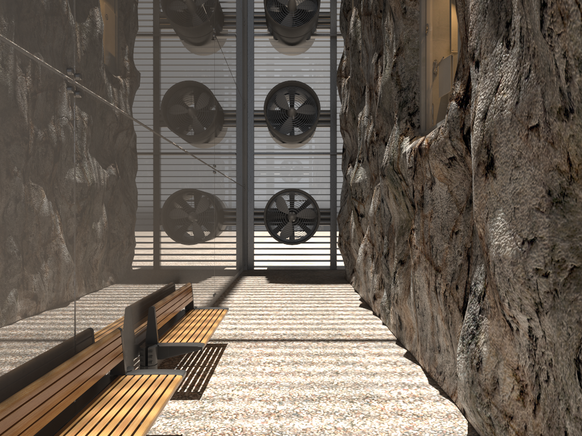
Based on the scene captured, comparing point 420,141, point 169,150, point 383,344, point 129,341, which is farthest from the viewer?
point 383,344

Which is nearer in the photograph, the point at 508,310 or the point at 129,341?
the point at 508,310

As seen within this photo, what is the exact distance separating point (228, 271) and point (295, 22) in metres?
8.30

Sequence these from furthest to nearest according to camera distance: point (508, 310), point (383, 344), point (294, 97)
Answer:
point (294, 97)
point (383, 344)
point (508, 310)

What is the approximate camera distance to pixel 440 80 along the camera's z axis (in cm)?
576

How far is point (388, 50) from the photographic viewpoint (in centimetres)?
730

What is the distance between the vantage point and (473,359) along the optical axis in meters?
3.60

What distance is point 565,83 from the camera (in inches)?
98.8

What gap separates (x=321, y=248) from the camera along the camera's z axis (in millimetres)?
15519

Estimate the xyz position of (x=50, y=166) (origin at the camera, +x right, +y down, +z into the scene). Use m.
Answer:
(-1.43, -0.31, 3.00)

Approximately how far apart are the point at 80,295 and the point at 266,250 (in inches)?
484

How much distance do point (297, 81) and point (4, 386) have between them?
12.7 m

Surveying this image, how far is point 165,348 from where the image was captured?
15.6 ft

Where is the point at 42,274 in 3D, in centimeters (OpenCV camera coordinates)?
(-143, 32, 289)

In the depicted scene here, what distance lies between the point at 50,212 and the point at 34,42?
0.96 metres

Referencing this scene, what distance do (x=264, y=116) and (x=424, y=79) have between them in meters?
8.67

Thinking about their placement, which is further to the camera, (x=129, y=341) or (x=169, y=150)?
(x=169, y=150)

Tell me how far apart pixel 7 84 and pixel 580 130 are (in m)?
2.88

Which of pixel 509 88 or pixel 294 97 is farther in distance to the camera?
pixel 294 97

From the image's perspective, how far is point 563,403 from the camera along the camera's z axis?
2.81 m

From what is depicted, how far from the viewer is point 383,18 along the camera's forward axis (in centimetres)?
762

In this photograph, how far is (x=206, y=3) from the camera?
8453 millimetres

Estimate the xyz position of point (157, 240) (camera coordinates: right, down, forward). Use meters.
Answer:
(-1.43, 0.24, 5.37)
